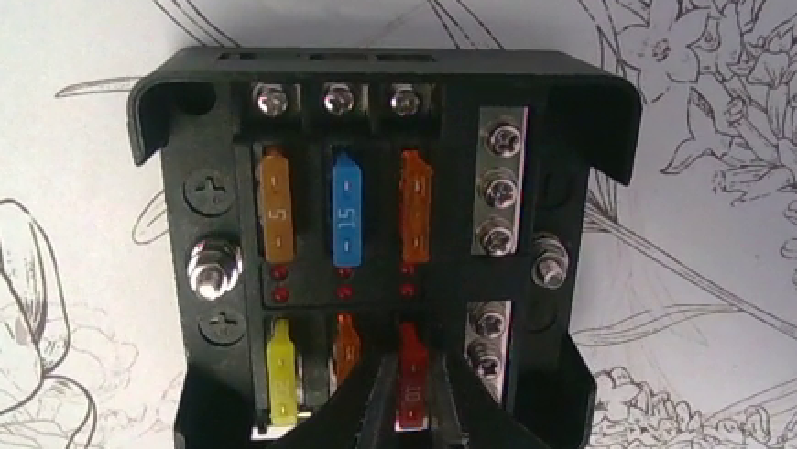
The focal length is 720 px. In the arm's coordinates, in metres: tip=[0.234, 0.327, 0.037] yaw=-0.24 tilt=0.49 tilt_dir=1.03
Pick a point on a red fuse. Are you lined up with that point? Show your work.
Red fuse: at (411, 360)
Where the gripper would land: (396, 367)
Error right in the image ~ 0.002 m
Error up in the image ~ 0.003 m
Image right, in the arm's axes = (cos(yaw), sin(yaw)) = (cos(-0.24), sin(-0.24)) = (0.971, -0.238)
Image up, in the arm's axes = (-sin(yaw), cos(yaw)) = (0.238, 0.971)
Move = error right * image right + error up * image up = 0.002 * (0.971, -0.238) + 0.003 * (0.238, 0.971) = (0.003, 0.002) m
Target = tip + move = (0.234, 0.327) + (0.003, 0.002) = (0.237, 0.329) m
Distance to move = sqrt(0.003**2 + 0.002**2) = 0.004 m
Lined up (within 0.02 m)? 0.004 < 0.02, so yes
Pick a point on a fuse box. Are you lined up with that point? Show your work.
Fuse box: at (371, 202)
Where the gripper would land: (396, 367)
Error right in the image ~ -0.003 m
Error up in the image ~ 0.035 m
Image right, in the arm's axes = (cos(yaw), sin(yaw)) = (cos(-0.24), sin(-0.24)) = (0.971, -0.238)
Image up, in the arm's axes = (-sin(yaw), cos(yaw)) = (0.238, 0.971)
Move = error right * image right + error up * image up = -0.003 * (0.971, -0.238) + 0.035 * (0.238, 0.971) = (0.005, 0.035) m
Target = tip + move = (0.234, 0.327) + (0.005, 0.035) = (0.239, 0.362) m
Distance to move = sqrt(0.005**2 + 0.035**2) = 0.035 m
Lined up (within 0.02 m)? 0.035 >= 0.02, so no
